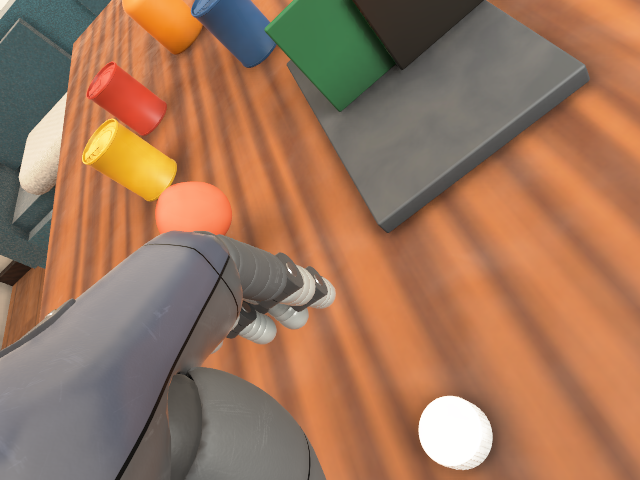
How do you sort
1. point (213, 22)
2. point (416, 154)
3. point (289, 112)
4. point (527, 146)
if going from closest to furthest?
1. point (527, 146)
2. point (416, 154)
3. point (289, 112)
4. point (213, 22)

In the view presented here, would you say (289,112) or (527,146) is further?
(289,112)

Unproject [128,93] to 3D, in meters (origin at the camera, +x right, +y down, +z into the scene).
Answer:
(-0.252, -0.192, 0.646)

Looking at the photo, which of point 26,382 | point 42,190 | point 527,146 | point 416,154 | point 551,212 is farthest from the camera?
point 42,190

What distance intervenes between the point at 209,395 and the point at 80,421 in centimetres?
2.6

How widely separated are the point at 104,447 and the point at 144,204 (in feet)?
1.84

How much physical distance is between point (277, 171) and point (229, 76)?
220 mm

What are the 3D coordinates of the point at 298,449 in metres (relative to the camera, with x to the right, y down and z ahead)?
(-0.005, 0.044, 0.104)

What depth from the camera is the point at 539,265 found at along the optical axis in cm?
27.4

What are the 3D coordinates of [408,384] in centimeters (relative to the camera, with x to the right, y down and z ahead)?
(5.2, 8.5, 28.9)

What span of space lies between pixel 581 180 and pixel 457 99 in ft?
0.35

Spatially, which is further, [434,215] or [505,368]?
[434,215]

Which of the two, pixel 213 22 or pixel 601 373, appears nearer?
pixel 601 373

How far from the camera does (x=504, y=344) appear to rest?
26.6 centimetres

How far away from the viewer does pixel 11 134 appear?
2.00 m

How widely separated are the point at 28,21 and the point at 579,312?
211.1cm

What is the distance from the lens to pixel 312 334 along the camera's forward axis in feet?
1.15

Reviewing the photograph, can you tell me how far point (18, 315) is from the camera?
267.7 cm

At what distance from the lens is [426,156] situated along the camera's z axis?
1.114 feet

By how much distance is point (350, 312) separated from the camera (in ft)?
1.11

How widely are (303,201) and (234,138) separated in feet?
0.54

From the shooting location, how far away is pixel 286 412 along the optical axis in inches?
4.27

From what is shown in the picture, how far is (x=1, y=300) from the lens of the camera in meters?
2.80
